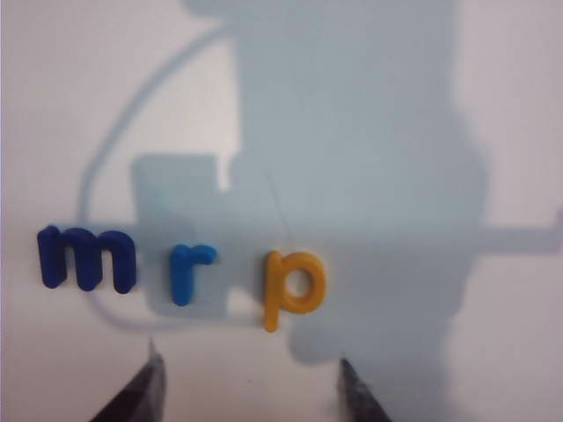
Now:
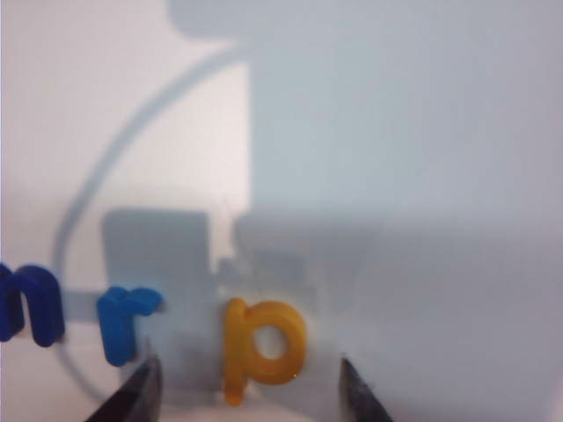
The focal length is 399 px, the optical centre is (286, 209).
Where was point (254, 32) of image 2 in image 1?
[294, 55]
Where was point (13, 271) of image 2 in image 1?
[96, 235]
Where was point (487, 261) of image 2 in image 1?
[455, 217]
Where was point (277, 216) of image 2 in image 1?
[306, 188]
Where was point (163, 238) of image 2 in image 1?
[219, 206]
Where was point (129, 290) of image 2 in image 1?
[191, 247]
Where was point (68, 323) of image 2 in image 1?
[139, 275]
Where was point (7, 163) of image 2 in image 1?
[99, 150]
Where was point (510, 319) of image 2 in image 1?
[471, 259]
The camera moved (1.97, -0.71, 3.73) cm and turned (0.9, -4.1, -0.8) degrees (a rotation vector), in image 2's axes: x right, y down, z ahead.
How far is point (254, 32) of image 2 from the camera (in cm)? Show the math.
In image 1: (294, 55)
Lens distortion: small
Corrected for the turn = (294, 55) rotated by (-0.9, 4.1, 0.8) degrees = (325, 62)
Shift in x = 325 - 254 = 71 px
Pixels from centre = 325 - 286 = 39 px
Depth = (focal length * move right - pixels from centre * move ahead) / shift = (399 * 1.97 - 39 * 3.73) / 71 = (786.03 - 145.47) / 71 = 640.56 / 71 = 9.0 cm
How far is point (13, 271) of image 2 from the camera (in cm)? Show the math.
In image 1: (96, 235)
Lens distortion: small
Corrected for the turn = (96, 235) rotated by (-0.9, 4.1, 0.8) degrees = (129, 238)
Shift in x = 129 - 13 = 116 px
Pixels from centre = 129 - 286 = -157 px
Depth = (focal length * move right - pixels from centre * move ahead) / shift = (399 * 1.97 - (-157) * 3.73) / 116 = (786.03 - (-585.61)) / 116 = 1371.64 / 116 = 11.8 cm
